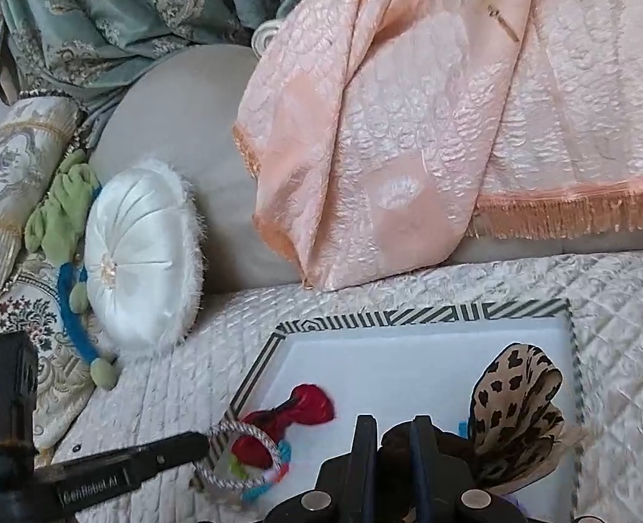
Determine the distance from point <477, 23> to the white round cushion at pixel <140, 261>. Reply in plain English. Answer: About 0.607 meters.
I need the actual distance from the leopard-print bow scrunchie at pixel <514, 406> to the red bow at pixel <303, 406>, not the on-screen one. Reply in plain English. Answer: Roughly 0.250 meters in a straight line.
How far do you reckon the striped-rim white tray at pixel <417, 322> is from point <206, 194>? Reply in plain English. Answer: Roughly 0.465 meters.
Taking depth into account, what's the distance between point <603, 519> and point <411, 191>? Reply in plain English. Answer: It's about 0.370 meters.
